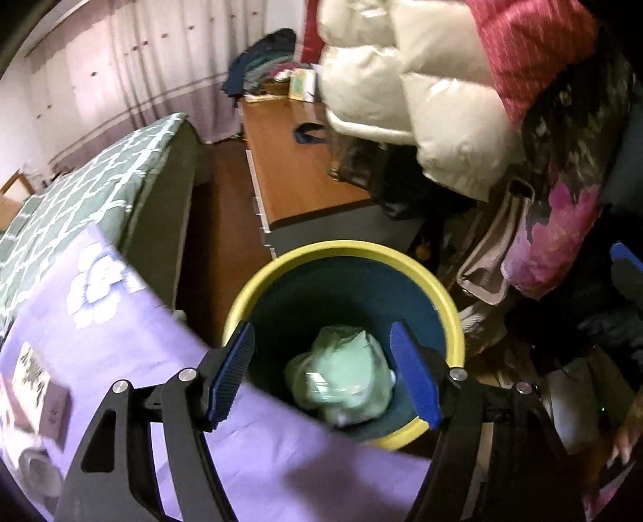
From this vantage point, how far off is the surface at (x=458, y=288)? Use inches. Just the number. 15.9
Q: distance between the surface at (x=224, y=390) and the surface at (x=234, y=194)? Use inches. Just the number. 71.9
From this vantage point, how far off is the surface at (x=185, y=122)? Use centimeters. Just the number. 142.5
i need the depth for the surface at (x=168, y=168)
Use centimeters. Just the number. 101.8
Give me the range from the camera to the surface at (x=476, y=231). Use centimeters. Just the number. 36.0
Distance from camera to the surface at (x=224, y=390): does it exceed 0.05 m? yes
